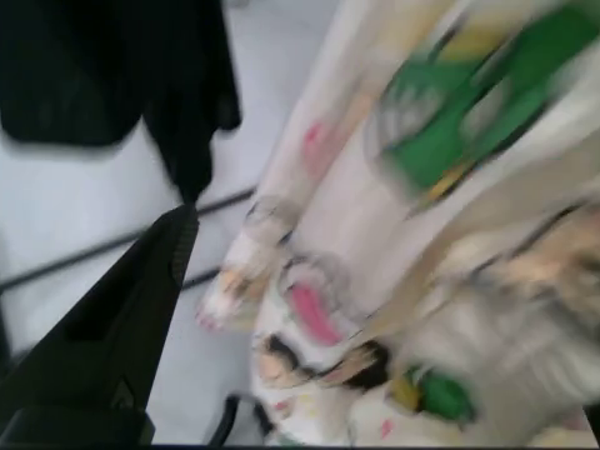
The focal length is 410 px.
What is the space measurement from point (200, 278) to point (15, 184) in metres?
0.45

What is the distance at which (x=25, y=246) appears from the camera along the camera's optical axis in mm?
825

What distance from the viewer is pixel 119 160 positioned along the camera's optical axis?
3.078 ft

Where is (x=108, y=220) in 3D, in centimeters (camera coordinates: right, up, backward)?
(-39.8, 0.9, -86.6)

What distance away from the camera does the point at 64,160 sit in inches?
36.67

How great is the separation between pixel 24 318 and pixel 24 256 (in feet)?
0.41

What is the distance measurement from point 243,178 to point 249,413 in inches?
19.52

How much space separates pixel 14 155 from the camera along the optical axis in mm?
918

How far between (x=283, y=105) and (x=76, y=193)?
1.710 ft

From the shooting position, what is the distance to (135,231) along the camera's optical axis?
34.00 inches

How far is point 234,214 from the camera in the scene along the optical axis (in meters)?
0.90

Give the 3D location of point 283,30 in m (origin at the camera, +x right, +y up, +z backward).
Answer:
(-0.047, 0.562, -1.180)

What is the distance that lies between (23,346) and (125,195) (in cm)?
34.1

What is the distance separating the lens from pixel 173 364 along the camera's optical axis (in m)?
0.75

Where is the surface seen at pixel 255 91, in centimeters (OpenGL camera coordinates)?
(-11.4, 34.6, -106.7)

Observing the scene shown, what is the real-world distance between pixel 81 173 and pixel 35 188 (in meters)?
0.09

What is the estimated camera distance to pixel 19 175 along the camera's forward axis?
0.90 metres

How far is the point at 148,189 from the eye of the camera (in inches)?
35.80
